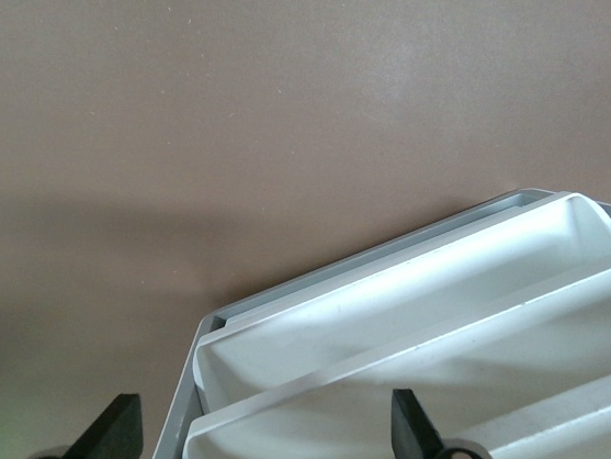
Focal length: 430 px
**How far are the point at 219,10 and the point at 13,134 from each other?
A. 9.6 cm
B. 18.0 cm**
B

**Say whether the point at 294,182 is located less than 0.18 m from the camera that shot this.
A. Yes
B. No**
B

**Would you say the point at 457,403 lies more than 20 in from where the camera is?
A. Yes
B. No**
B

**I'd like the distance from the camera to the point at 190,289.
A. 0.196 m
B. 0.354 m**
B

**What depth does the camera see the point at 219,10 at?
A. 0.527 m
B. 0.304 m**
B

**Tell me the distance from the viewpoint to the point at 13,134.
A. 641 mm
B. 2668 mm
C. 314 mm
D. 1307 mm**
C

